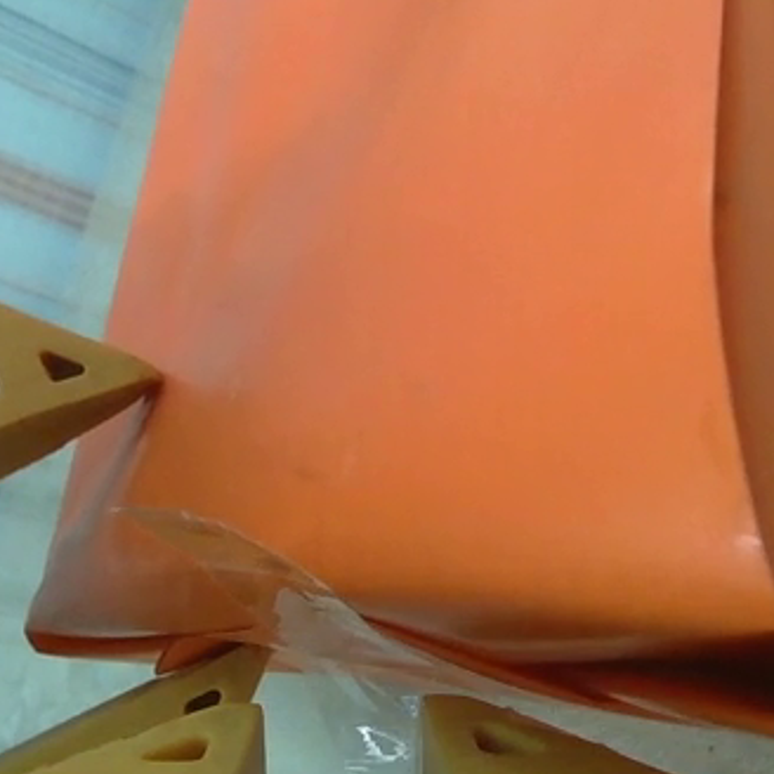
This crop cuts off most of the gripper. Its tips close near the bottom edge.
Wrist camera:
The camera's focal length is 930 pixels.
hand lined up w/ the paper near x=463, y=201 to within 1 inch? No.
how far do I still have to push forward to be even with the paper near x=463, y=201 Approximately 1.0 centimetres.
